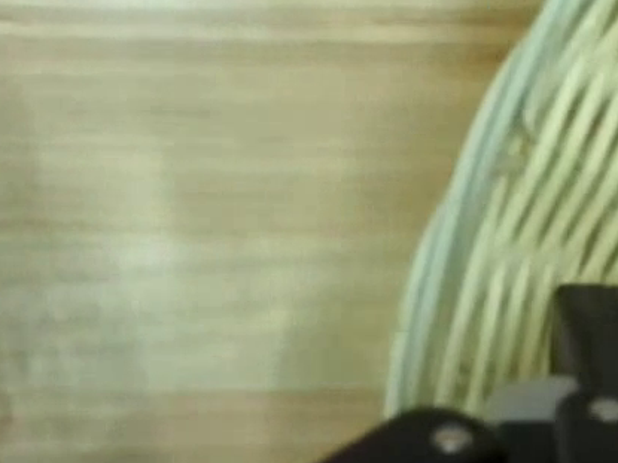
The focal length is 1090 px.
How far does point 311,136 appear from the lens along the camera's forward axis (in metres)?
0.186

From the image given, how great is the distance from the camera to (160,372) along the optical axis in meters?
0.192

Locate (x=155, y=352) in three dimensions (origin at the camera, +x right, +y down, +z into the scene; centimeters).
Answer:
(-2.6, 2.1, 19.1)

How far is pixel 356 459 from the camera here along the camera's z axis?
0.375 ft

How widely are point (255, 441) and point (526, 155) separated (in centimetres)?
6.9

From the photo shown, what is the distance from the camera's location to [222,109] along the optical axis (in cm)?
18.5

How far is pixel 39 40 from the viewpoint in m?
0.182

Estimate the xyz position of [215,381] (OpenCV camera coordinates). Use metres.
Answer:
(-0.016, 0.026, 0.192)

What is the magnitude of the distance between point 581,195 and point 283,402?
63mm

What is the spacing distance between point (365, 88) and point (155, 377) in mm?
61

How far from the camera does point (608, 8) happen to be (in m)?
0.173

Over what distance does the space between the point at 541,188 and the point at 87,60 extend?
0.077 meters

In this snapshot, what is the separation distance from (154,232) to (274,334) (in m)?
0.027

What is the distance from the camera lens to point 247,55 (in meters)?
0.184

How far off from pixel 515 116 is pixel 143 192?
0.063m

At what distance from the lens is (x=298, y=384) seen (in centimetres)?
19.3

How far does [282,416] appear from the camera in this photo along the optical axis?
194 millimetres

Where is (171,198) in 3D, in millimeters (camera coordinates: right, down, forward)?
(-23, -5, 187)
